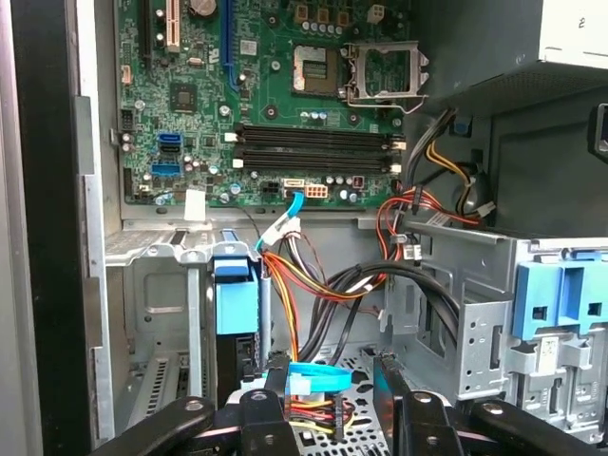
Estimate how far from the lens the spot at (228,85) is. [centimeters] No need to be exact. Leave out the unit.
31
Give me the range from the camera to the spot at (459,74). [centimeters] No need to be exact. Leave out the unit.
29
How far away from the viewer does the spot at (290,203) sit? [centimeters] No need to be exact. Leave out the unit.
34
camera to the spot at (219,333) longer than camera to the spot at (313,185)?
No.
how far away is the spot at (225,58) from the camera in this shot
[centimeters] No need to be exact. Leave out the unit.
30
